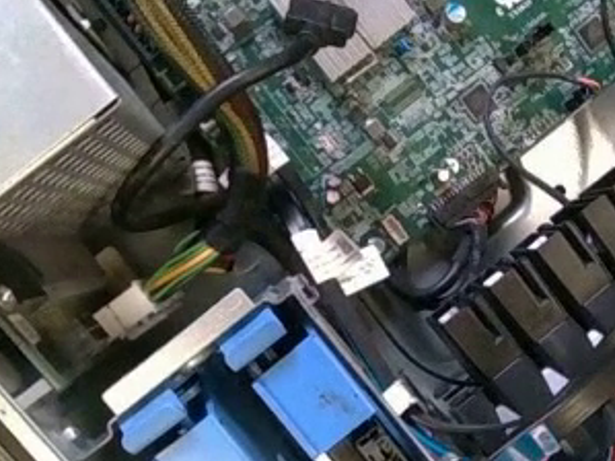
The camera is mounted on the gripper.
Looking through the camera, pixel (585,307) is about 27.3 cm away.
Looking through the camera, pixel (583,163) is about 36.7 cm away.
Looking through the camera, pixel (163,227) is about 31.7 cm away.
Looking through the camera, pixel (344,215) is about 34.9 cm away.
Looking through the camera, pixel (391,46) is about 35.0 cm away.
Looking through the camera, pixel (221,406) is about 21.8 cm away.
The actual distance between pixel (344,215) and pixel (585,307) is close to 11.5 cm.
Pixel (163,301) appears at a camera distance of 27.5 cm.
